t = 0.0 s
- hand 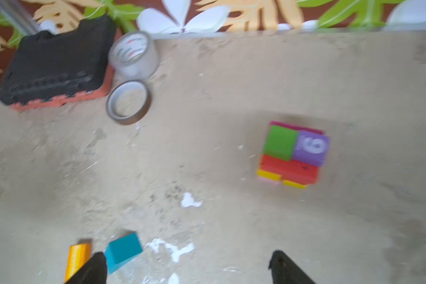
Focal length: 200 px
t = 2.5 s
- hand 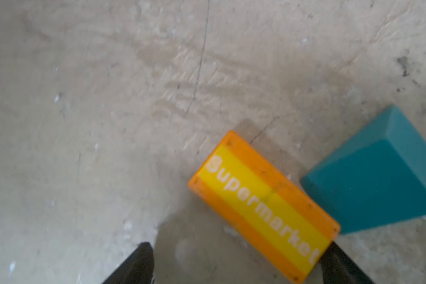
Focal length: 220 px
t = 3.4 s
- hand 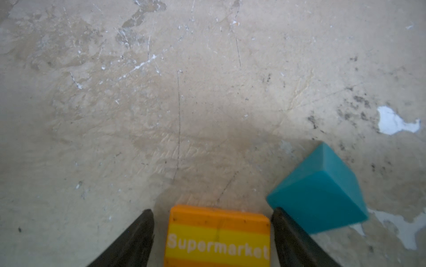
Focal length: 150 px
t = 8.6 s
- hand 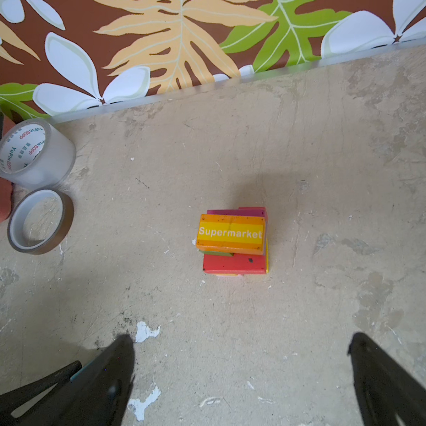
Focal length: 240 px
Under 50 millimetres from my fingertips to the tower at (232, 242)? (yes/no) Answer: No.
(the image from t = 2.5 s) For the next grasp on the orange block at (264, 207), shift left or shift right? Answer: right
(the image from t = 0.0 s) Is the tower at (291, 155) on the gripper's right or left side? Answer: right
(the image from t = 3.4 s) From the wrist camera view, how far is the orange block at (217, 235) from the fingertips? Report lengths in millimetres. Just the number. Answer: 12
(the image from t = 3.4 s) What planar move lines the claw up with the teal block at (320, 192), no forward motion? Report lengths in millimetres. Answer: 58 right / 25 up
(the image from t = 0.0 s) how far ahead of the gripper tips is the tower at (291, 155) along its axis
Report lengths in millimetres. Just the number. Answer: 128
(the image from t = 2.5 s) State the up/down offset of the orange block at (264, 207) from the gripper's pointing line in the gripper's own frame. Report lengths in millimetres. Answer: 22 up
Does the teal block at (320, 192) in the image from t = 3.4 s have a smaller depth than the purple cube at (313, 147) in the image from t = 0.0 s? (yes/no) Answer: Yes.
